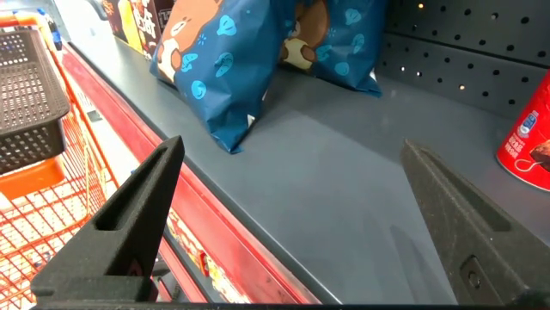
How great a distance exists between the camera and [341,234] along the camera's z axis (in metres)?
0.186

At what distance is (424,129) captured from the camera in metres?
0.299

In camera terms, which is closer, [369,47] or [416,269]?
[416,269]

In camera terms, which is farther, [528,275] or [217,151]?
[217,151]

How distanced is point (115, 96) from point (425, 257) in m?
0.366

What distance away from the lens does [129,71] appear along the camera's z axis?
40.5cm

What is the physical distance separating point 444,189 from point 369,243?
10.2cm

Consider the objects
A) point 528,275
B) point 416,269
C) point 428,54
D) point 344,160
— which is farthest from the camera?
point 428,54

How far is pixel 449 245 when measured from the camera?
3.49 inches

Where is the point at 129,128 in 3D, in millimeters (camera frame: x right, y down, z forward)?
(-167, -29, 321)

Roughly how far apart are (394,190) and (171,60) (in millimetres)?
252

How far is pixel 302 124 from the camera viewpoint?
297 millimetres

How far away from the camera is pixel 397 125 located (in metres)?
0.302

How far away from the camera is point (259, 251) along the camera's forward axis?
18.8 cm

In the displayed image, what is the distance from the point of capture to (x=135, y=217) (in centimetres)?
7.7

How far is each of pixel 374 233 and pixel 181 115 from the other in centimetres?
22.7

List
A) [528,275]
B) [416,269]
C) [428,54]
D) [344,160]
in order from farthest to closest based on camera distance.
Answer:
[428,54] → [344,160] → [416,269] → [528,275]

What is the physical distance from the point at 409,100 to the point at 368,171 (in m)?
0.167

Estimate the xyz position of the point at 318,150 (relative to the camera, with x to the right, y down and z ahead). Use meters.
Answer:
(0.041, -0.004, 0.259)

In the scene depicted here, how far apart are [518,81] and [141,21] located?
1.608 ft

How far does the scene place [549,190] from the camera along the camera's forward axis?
227 millimetres

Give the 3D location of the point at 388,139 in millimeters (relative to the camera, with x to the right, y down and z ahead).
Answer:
(112, -14, 277)
